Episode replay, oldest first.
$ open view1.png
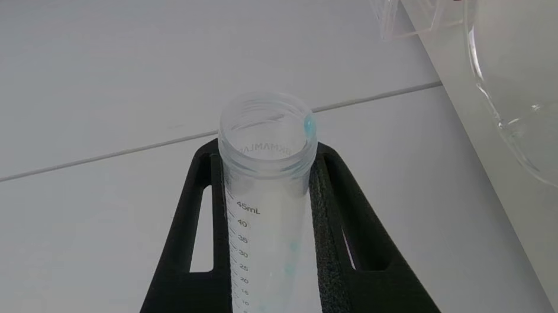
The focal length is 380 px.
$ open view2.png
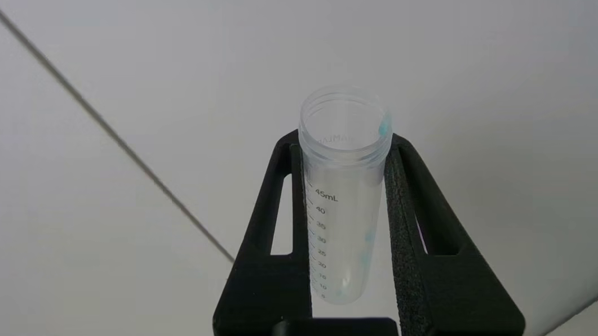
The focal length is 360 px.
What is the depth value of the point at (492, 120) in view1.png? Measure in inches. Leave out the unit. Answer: 14.4
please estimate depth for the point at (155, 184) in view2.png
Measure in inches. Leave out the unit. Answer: 11.8
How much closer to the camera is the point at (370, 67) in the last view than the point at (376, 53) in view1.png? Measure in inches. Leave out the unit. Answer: 6.8
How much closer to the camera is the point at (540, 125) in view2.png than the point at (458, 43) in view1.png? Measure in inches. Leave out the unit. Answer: 2.5
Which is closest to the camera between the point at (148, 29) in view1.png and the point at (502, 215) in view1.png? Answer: point at (502, 215) in view1.png
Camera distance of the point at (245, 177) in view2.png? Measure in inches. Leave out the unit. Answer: 11.9
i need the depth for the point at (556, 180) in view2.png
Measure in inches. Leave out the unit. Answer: 12.9
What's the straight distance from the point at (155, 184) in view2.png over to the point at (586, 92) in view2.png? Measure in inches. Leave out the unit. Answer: 14.7
